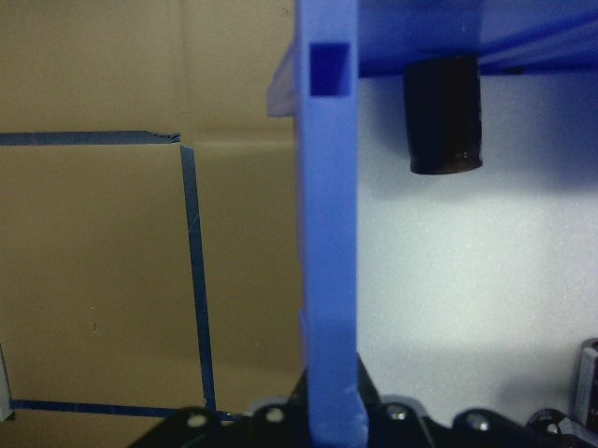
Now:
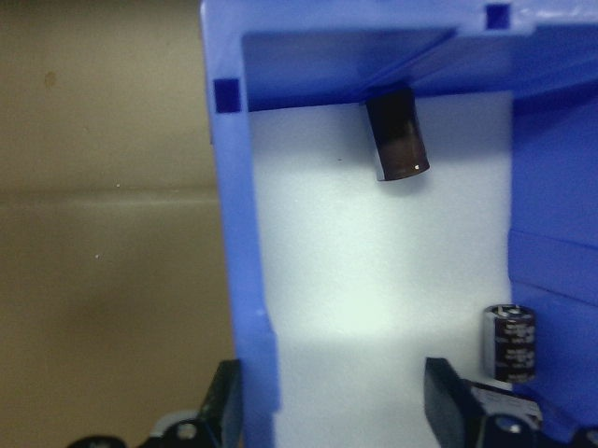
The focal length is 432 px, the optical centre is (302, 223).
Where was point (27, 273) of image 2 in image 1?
out of view
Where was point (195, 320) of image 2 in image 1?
out of view
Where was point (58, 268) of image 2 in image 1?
out of view
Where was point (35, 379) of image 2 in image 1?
out of view
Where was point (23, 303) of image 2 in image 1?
out of view
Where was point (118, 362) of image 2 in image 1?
out of view
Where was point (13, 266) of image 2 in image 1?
out of view
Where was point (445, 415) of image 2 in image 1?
on the gripper
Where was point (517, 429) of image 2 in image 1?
on the gripper
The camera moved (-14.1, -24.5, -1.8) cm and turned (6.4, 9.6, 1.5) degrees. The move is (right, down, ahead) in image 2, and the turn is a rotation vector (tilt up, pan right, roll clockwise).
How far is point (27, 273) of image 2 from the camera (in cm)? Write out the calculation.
Match in image 1: out of view, so can't triangulate
Depth ≈ 28.5 cm
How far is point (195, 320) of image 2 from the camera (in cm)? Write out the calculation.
Match in image 1: out of view, so can't triangulate
Depth ≈ 30.0 cm
